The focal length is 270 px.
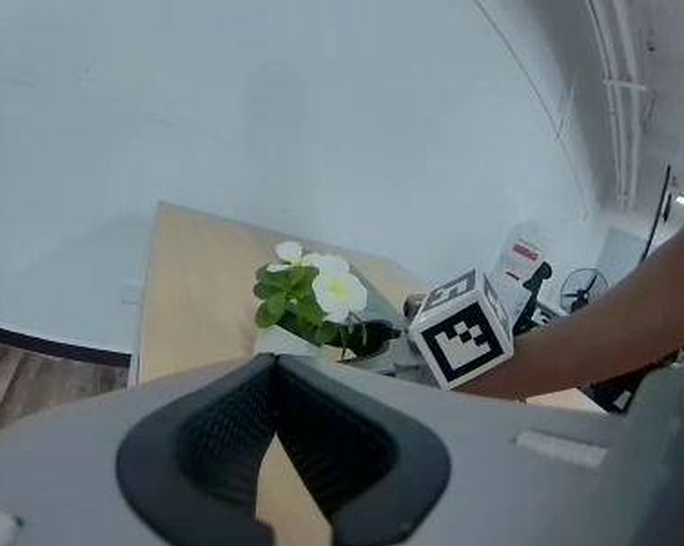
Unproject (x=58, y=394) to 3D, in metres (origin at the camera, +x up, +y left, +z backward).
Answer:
(-0.510, 0.983, -0.646)

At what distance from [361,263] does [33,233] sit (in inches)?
42.07

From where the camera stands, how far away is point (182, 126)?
598mm

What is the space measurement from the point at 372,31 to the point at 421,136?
0.473m

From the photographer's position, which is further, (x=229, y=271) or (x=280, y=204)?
(x=280, y=204)

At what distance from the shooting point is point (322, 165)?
90.3 centimetres

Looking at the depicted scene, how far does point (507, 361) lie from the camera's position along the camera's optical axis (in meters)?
0.230

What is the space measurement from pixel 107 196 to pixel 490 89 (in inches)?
70.02

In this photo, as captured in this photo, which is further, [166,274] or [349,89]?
[349,89]

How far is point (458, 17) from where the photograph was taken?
0.929 metres

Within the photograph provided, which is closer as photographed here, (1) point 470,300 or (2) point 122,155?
(1) point 470,300

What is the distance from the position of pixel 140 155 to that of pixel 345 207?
2.418 feet

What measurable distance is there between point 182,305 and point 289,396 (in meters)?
0.278

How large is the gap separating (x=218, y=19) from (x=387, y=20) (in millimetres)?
618

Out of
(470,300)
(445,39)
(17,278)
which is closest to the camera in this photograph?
(470,300)

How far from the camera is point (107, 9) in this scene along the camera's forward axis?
1.077 ft

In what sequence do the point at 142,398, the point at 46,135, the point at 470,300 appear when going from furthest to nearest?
the point at 46,135 → the point at 470,300 → the point at 142,398

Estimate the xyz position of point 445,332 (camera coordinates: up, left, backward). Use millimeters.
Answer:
(-49, -84, -228)

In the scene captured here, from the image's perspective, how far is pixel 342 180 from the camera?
97.7cm

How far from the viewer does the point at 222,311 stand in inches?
13.70

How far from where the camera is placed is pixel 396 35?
81.7cm

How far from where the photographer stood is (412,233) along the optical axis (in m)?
1.336

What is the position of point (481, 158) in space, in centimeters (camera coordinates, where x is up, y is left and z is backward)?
(59.0, -78.8, -141.1)
